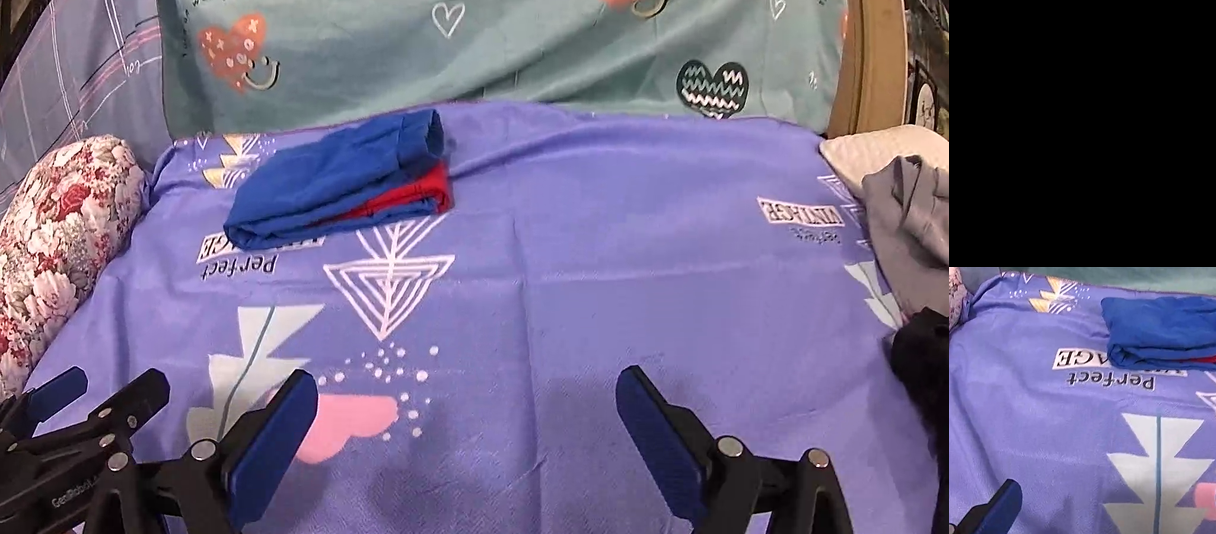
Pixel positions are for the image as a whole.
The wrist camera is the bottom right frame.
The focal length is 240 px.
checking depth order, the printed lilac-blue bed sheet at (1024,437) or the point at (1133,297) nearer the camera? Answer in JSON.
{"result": "printed lilac-blue bed sheet at (1024,437)"}
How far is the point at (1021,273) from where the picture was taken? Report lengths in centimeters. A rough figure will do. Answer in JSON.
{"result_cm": 46}
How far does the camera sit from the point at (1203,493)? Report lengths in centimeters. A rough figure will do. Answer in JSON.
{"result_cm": 15}
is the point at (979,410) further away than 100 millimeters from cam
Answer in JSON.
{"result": true}
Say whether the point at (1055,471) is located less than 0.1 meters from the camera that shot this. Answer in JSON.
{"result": false}
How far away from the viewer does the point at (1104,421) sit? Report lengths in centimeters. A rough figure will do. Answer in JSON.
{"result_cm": 22}
